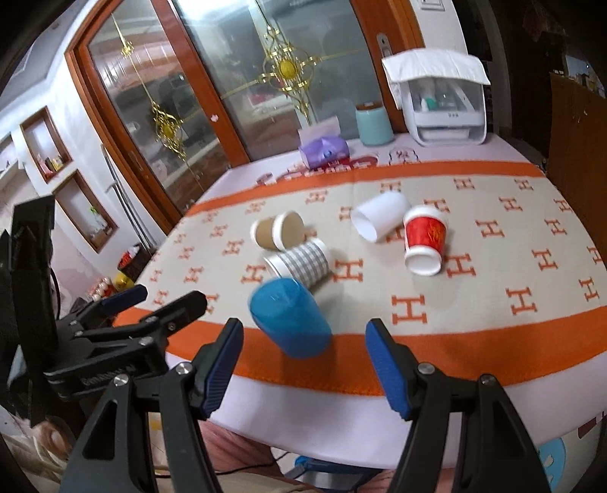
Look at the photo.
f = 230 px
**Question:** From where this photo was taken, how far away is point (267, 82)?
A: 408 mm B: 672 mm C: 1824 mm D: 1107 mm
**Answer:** B

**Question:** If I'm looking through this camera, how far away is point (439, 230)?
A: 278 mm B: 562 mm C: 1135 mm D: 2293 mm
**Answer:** A

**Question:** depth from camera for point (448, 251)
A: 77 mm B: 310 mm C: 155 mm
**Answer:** B

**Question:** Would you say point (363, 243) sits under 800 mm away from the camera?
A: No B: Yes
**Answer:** B

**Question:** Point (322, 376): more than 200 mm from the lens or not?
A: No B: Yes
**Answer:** B

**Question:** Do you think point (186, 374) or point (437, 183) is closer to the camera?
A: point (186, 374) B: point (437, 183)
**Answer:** A

